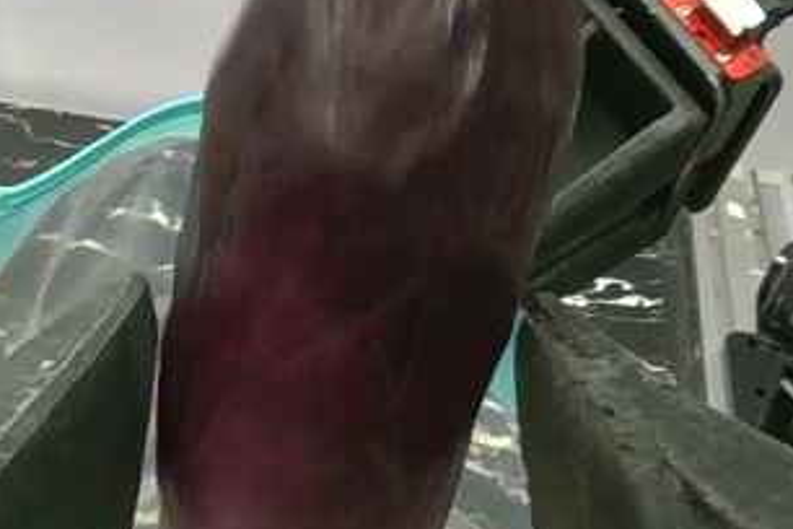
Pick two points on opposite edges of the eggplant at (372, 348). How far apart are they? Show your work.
Actual span ≈ 3.9 cm
Opposite edges: (173, 290), (489, 383)
Apparent span = √((489 − 173)² + (383 − 290)²) = 329 px
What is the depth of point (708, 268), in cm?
68.8
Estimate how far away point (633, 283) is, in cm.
67.2
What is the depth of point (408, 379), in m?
0.126
